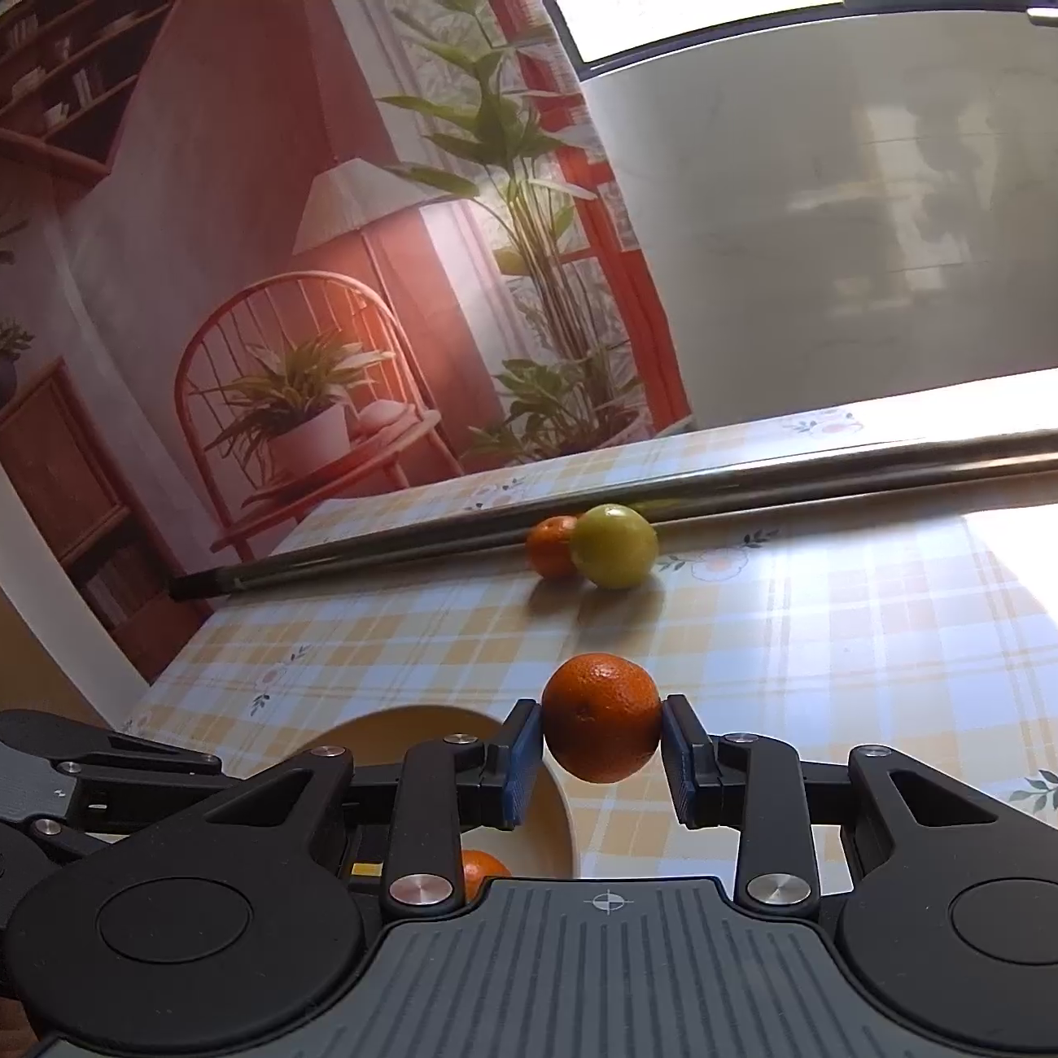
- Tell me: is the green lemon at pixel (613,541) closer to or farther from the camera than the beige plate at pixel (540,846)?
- farther
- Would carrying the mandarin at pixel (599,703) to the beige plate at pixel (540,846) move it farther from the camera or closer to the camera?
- farther
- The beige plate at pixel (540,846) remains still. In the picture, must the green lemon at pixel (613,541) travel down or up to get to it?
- down
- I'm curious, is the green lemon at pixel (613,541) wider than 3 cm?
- yes
